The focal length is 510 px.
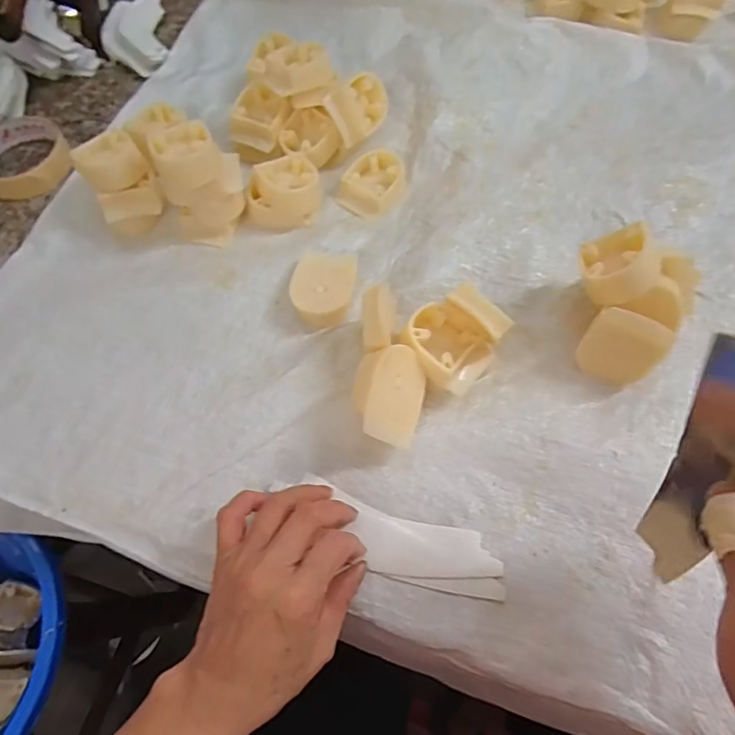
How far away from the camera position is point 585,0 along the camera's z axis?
0.550 m

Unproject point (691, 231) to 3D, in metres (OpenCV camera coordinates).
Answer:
(0.274, -0.115, 0.433)

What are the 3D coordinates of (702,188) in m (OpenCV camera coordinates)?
(0.292, -0.156, 0.447)

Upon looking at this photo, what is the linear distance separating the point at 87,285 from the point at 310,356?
0.660 ft

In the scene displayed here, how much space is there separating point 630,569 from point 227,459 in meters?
0.268

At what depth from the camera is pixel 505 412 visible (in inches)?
14.18

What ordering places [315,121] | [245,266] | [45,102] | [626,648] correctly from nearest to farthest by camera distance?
1. [626,648]
2. [245,266]
3. [315,121]
4. [45,102]

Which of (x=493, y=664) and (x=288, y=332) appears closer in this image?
(x=493, y=664)

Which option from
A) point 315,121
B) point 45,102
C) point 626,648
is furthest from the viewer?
point 45,102

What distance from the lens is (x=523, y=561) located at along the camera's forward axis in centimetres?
32.2

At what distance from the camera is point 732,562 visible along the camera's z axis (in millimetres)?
199

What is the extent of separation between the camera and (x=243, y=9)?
578 millimetres

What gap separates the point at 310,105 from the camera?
46.9cm

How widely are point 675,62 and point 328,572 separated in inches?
23.11

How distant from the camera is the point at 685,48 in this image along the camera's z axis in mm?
516

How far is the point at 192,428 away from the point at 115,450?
56mm

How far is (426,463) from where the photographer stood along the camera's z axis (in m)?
0.352

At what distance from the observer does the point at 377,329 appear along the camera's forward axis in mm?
340

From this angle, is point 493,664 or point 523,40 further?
point 523,40

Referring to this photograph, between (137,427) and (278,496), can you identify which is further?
(137,427)

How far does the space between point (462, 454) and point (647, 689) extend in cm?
16.6

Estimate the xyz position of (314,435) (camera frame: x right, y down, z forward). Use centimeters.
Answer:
(-3.7, 4.8, 35.9)

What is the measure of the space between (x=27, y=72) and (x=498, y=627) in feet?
2.275
